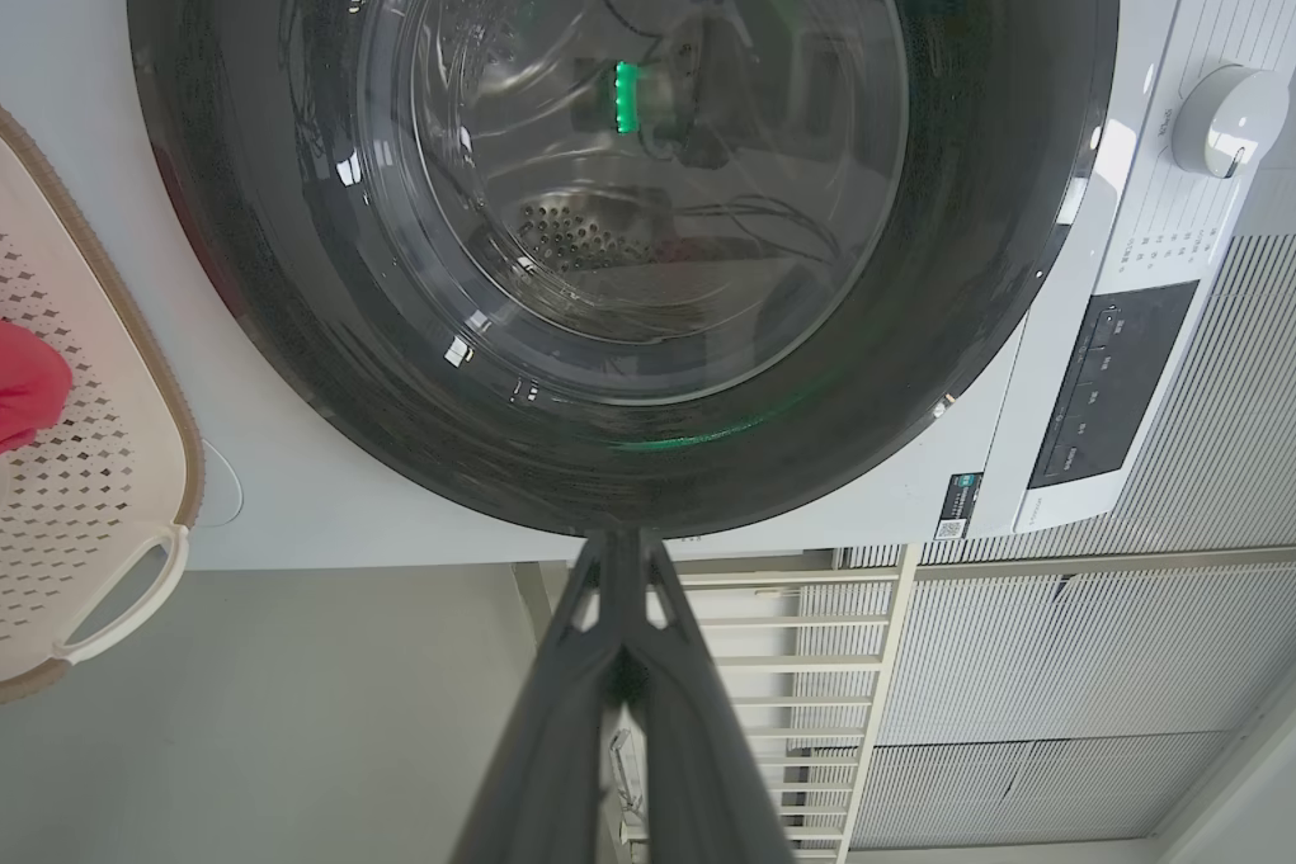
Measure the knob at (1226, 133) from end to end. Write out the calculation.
Physical span ~ 5.8 cm
Endpoints: (1216, 177), (1243, 68)
Span in pixels = sqrt((1243 - 1216)**2 + (177 - 68)**2) = 112 px
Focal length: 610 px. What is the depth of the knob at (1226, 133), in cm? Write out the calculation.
Distance = focal length * physical span / span in pixels = 610 * 5.8 / 112 = 31.6 cm
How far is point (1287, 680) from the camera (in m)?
1.783
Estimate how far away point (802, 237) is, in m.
0.376
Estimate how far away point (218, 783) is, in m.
0.623
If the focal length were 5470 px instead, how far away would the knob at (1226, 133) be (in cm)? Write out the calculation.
Distance = focal length * physical span / span in pixels = 5470 * 5.8 / 112 = 283.3 cm
